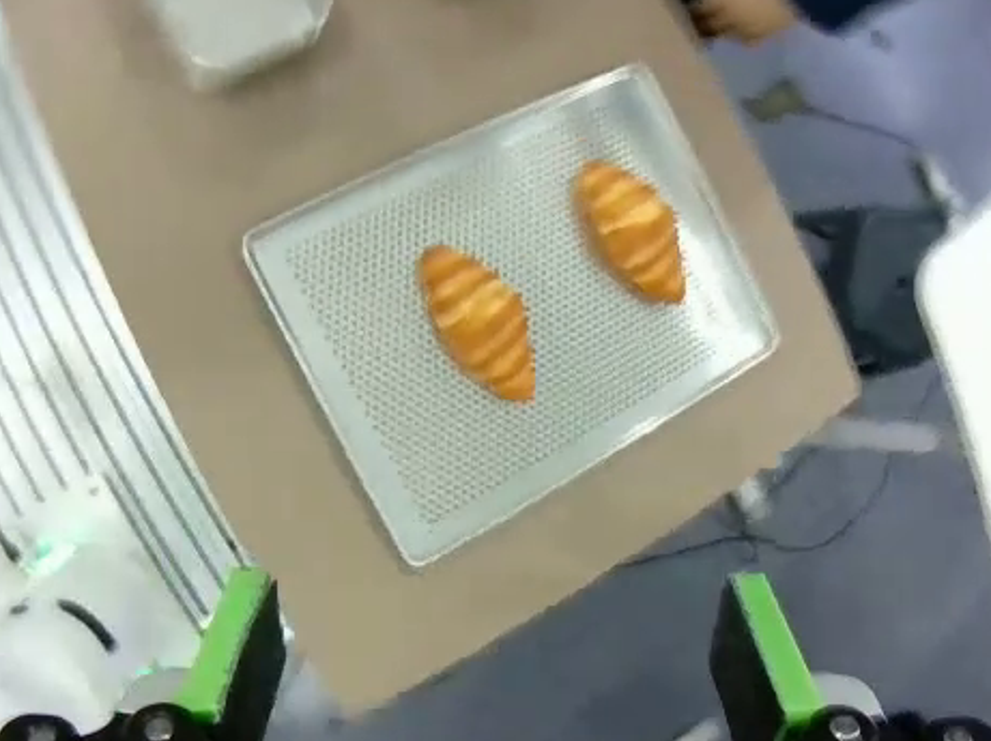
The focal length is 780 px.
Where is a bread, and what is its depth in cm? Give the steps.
Position in the image: (474, 310)
Opposite edges: (457, 252), (505, 397)
Size in the image = √((505 − 457)² + (397 − 252)²) = 153 px
Physical size ≈ 12.3 cm
Depth = focal length × physical size ÷ size in the image = 780 × 12.3 ÷ 153 = 62.7 cm
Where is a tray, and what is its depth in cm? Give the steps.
Position in the image: (450, 460)
Opposite edges: (437, 145), (601, 459)
Size in the image = √((601 − 437)² + (459 − 145)²) = 354 px
Physical size ≈ 30.8 cm
Depth = focal length × physical size ÷ size in the image = 780 × 30.8 ÷ 354 = 67.9 cm
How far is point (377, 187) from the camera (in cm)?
63.4
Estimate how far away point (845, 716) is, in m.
0.091
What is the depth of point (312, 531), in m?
0.612
